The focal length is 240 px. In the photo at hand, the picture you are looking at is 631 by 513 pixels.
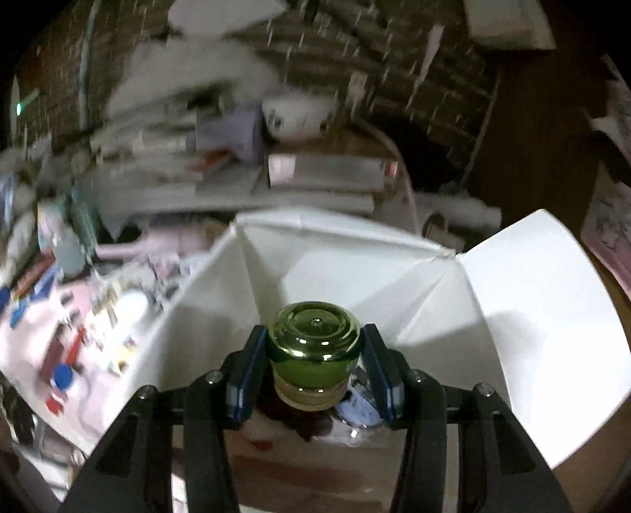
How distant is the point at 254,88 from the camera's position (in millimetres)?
323

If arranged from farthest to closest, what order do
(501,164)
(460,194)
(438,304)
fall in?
(460,194) > (501,164) > (438,304)

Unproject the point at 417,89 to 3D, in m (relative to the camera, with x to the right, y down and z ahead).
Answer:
(0.250, -0.436, 0.435)

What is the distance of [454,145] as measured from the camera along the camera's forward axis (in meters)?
0.519

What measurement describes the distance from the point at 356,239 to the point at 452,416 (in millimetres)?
111

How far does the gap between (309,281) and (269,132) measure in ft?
0.776

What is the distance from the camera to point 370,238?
14.5 centimetres

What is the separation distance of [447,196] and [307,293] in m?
0.308

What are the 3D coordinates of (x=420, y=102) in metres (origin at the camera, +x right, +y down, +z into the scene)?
(0.262, -0.411, 0.456)

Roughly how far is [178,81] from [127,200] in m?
0.233

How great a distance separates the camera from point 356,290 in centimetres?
17.2

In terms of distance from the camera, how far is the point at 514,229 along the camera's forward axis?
10.9 centimetres

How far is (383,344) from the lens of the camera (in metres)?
0.099

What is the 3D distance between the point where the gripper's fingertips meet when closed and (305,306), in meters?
0.017

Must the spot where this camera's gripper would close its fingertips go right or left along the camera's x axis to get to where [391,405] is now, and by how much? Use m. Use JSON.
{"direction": "right", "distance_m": 0.024}

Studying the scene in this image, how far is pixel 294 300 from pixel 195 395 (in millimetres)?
128

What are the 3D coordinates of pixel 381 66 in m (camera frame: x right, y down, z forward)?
(0.157, -0.473, 0.405)

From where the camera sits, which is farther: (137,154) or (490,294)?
(137,154)

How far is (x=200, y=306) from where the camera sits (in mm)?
121

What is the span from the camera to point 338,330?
0.110 meters

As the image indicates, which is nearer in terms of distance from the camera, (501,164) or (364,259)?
(364,259)

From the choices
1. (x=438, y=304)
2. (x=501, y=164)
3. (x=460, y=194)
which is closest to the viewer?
(x=438, y=304)

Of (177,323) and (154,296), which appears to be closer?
(177,323)

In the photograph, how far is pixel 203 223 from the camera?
0.322 meters

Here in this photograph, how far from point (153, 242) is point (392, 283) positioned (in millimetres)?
306

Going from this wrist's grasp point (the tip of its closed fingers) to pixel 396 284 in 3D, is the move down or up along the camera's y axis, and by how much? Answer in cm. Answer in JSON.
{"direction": "up", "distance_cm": 2.4}

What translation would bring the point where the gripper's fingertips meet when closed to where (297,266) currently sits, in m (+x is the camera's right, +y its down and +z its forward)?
(-0.013, -0.037, 0.040)
